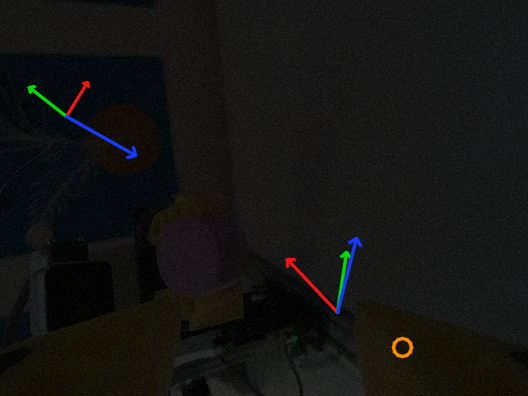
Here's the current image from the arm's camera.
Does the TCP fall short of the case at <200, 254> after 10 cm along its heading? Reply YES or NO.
NO

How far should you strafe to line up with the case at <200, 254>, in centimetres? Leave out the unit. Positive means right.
-3.2

